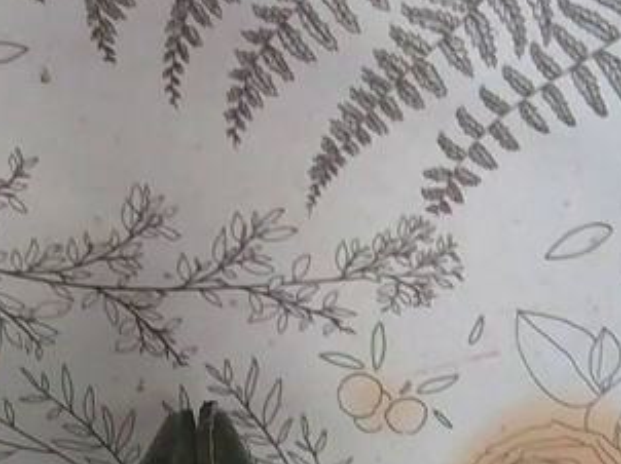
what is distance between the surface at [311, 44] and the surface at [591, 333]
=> ~7.7 centimetres
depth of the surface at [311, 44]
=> ~14.3 centimetres
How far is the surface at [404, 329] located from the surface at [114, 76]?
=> ~7.1 centimetres
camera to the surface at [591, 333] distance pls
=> ~16.2 centimetres
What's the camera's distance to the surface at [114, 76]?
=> ~13.9 centimetres
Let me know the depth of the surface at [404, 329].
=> ~15.7 centimetres
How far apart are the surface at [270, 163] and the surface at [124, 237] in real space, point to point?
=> ~3.0 centimetres
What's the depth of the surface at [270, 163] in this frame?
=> ~14.6 centimetres
